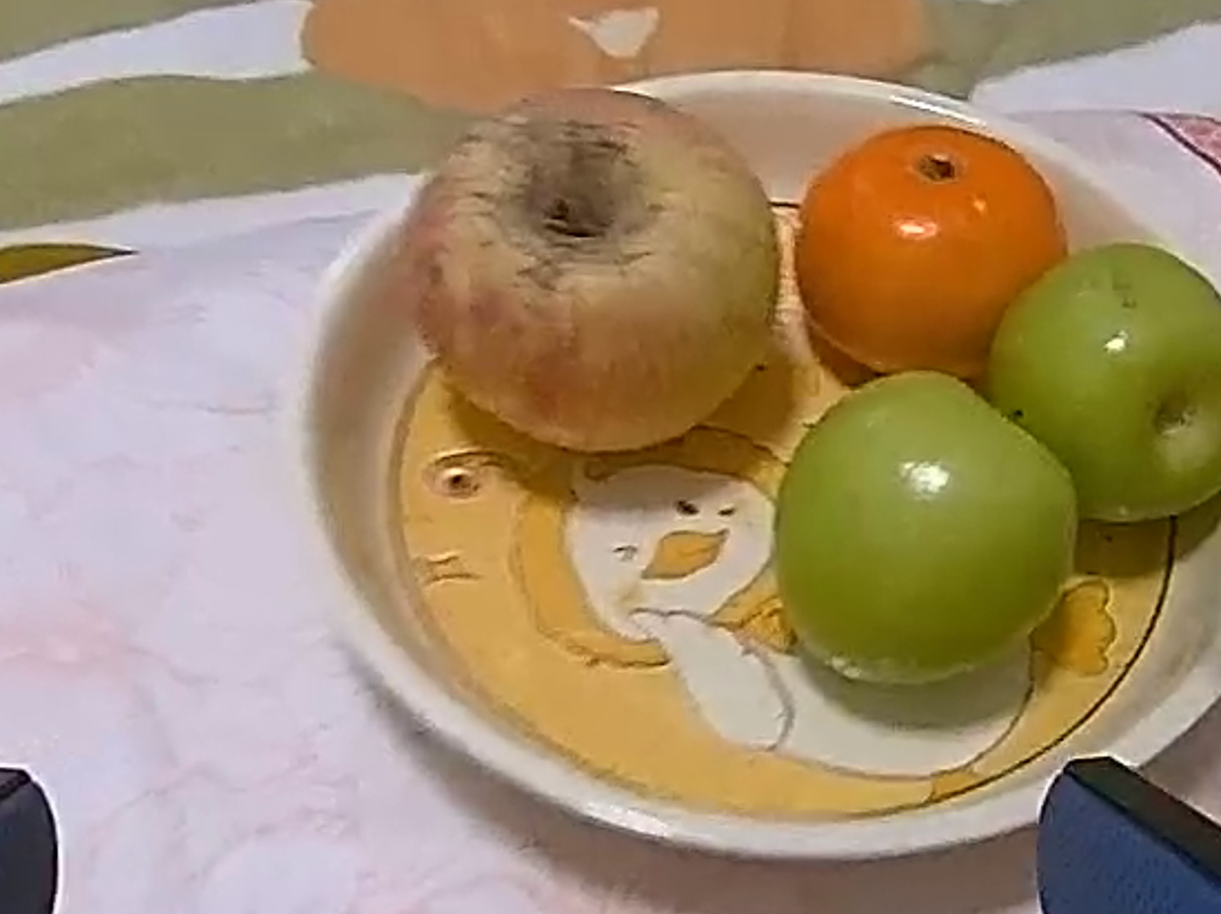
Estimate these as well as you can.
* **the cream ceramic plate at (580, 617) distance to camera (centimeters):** 32
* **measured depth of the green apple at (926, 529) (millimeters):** 272
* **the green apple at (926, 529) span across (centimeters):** 5
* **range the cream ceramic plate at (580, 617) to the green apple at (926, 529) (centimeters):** 8
